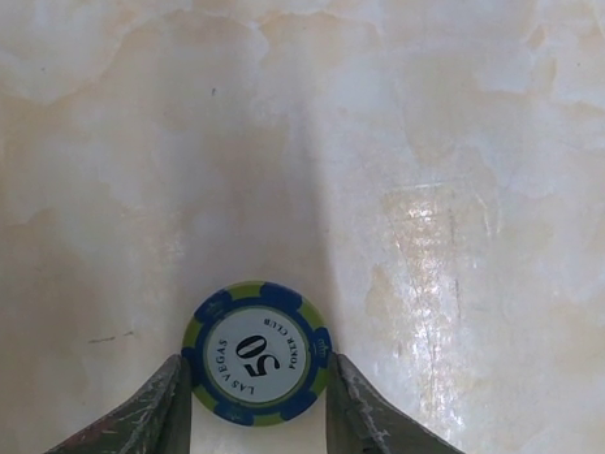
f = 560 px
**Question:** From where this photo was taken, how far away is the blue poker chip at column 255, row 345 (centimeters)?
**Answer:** 14.3 cm

